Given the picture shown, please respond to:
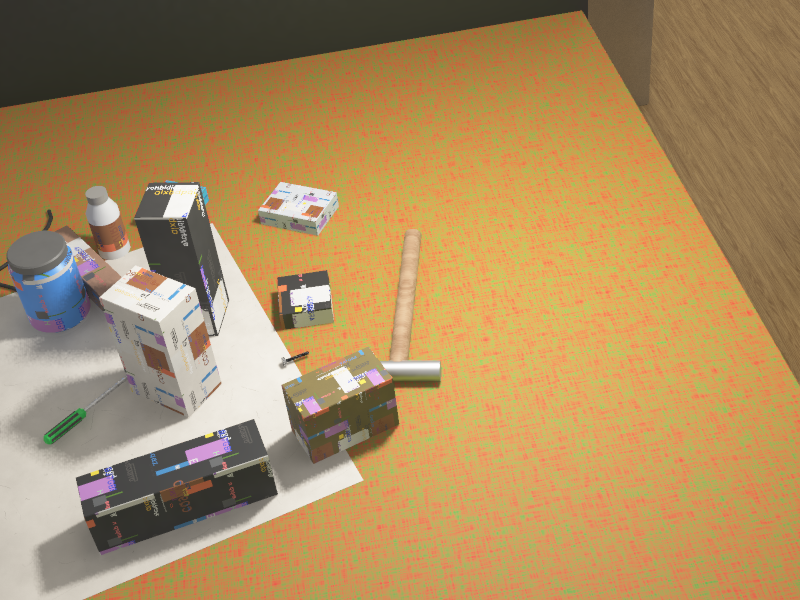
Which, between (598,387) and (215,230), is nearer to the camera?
(598,387)

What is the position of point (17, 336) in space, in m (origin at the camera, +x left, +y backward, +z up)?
(0.532, -1.672, -0.051)

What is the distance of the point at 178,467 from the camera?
1.371m

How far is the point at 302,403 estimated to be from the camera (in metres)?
1.411

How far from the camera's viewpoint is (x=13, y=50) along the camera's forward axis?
6.765 ft

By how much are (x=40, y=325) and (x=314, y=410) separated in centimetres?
48.1

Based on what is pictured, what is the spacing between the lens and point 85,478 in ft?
4.500

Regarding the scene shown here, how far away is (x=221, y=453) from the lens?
1380 mm

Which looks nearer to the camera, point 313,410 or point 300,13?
point 313,410

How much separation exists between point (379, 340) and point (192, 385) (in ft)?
0.838

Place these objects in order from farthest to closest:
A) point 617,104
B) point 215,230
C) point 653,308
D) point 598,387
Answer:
point 617,104, point 215,230, point 653,308, point 598,387

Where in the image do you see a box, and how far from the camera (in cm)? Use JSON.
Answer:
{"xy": [183, 244], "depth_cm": 152.6}

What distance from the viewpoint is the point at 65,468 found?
1481 millimetres

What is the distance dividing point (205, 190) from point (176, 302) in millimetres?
448

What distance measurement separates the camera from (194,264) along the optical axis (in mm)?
1548

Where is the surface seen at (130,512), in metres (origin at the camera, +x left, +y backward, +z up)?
(0.303, -1.350, -0.239)

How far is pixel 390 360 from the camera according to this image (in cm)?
153.8

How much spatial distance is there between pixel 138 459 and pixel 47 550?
0.150m
